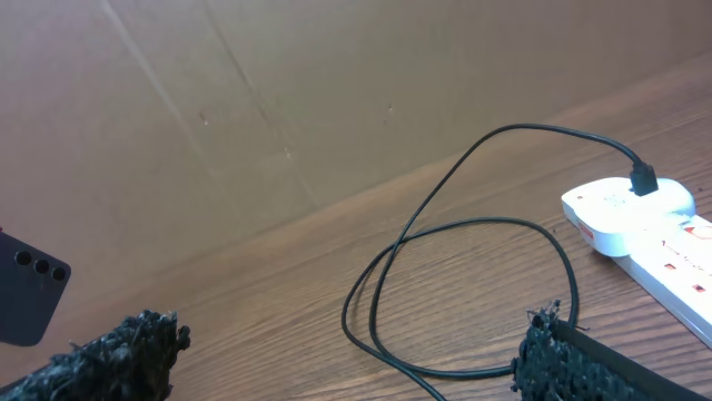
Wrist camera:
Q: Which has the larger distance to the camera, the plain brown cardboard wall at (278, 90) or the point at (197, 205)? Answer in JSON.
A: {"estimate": "point at (197, 205)"}
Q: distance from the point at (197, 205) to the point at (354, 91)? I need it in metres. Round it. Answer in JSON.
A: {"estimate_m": 0.36}
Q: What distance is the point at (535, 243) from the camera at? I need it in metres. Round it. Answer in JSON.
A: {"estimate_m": 0.36}
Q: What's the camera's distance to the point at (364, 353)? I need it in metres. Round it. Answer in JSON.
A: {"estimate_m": 0.34}
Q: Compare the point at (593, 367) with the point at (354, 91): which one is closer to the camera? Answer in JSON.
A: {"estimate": "point at (593, 367)"}
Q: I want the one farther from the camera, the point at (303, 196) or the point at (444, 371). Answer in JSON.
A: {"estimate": "point at (303, 196)"}
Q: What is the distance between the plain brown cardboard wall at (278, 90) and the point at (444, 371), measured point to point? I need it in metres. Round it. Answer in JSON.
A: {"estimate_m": 0.47}
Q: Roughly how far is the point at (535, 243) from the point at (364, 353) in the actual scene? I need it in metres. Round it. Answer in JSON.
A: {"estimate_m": 0.20}
